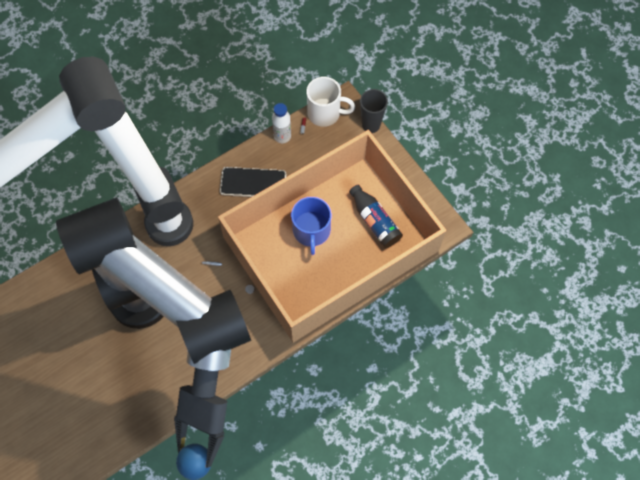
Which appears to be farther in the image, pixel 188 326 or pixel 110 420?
pixel 110 420

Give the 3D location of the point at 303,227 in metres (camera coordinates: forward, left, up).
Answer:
(1.914, 0.038, 0.029)

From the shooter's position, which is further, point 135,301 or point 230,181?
point 230,181

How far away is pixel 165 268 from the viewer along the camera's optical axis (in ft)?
4.812

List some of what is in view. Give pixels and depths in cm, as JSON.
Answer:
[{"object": "bottle", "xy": [281, 123], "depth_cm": 192.4}, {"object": "ball", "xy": [192, 461], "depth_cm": 152.8}]

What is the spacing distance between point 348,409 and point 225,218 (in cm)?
96.4

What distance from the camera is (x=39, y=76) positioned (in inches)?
117.66

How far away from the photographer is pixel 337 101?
1951mm

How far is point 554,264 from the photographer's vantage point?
8.905ft

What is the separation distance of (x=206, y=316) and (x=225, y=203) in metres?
0.523

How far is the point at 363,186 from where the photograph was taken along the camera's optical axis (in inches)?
77.16

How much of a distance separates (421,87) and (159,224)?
4.733 ft

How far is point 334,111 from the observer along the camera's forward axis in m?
1.979

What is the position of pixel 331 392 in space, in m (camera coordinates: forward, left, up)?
(2.549, -0.036, -0.473)

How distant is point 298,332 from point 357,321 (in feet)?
2.901

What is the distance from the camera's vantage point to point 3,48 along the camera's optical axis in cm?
303.5

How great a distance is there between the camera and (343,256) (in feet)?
6.204

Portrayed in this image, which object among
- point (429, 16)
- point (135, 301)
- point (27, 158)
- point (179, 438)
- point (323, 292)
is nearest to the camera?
point (27, 158)
